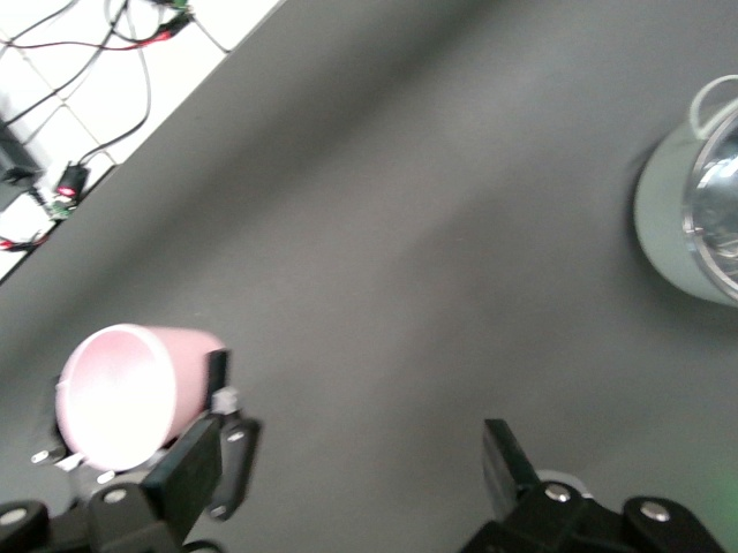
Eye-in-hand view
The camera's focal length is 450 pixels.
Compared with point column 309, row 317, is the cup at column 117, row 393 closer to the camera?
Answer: Yes
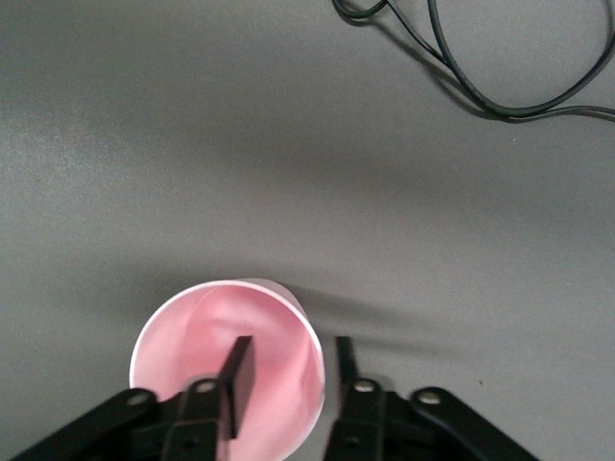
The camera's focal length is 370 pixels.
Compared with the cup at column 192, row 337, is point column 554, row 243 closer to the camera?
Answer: No
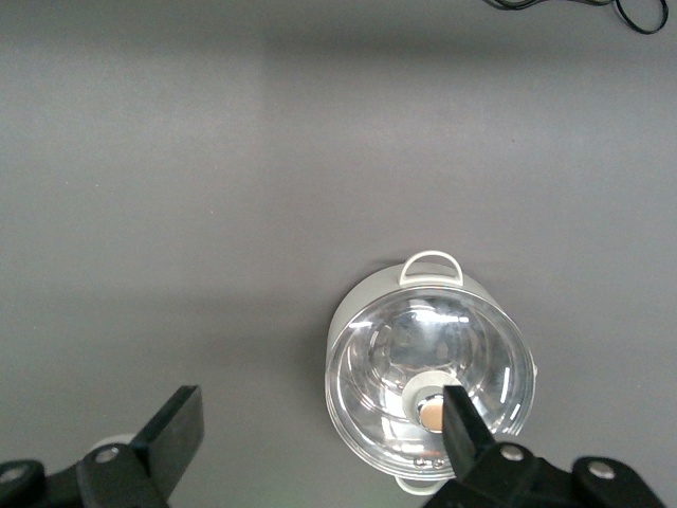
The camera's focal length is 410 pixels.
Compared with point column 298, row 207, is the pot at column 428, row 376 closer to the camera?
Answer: Yes
